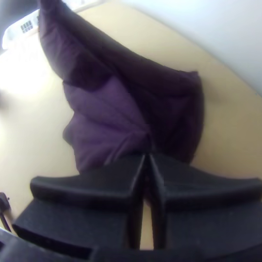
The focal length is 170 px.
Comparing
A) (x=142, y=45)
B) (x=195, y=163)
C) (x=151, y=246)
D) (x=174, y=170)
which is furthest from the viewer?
(x=142, y=45)

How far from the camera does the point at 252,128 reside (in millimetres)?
345

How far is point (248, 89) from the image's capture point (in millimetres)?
397

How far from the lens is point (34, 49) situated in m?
0.511

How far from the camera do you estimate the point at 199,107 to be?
35.8 cm

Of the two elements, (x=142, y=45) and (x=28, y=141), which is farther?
(x=142, y=45)

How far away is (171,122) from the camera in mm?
330

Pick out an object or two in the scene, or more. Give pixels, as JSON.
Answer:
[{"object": "shirt", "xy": [110, 112]}]

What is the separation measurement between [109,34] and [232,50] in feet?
1.458

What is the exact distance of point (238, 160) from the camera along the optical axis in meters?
0.316

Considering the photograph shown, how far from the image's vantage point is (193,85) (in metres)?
0.371

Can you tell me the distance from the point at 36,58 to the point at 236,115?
0.664m

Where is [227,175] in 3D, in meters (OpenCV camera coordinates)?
(0.201, 0.102, 0.305)

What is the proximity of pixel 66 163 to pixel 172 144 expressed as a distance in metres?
0.223

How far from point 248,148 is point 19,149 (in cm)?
55.8

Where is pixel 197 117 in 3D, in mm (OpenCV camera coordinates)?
(146, -29, 346)

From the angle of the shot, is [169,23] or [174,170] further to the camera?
[169,23]

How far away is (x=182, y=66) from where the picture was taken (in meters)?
0.435
